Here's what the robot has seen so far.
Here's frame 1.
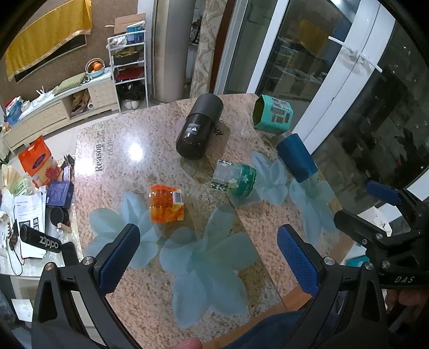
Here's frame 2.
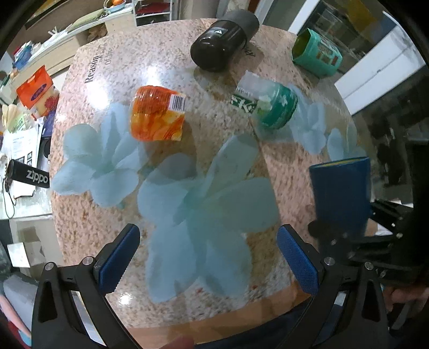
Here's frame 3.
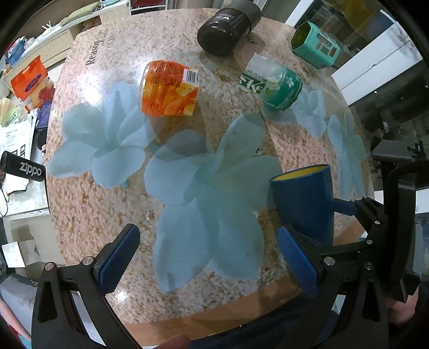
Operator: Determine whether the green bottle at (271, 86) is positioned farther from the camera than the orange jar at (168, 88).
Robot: Yes.
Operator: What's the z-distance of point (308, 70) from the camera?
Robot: 10.9 inches.
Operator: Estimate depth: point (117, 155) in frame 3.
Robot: 6.7 inches.
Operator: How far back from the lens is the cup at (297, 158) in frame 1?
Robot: 14.7 inches.
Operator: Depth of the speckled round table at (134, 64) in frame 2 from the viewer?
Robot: 8.5 inches.
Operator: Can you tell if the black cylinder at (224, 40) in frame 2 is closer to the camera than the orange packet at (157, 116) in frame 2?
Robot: No.
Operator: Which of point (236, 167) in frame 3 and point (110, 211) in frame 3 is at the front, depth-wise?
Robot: Point (110, 211) in frame 3.
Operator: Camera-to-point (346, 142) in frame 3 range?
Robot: 10.5 inches.
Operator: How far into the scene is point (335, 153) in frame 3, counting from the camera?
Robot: 9.8 inches.
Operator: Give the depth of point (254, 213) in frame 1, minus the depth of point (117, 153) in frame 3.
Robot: 6.4 inches.
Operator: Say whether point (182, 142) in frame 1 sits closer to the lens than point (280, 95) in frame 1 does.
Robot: Yes.
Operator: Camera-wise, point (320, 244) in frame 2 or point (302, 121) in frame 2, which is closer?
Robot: Point (320, 244) in frame 2.
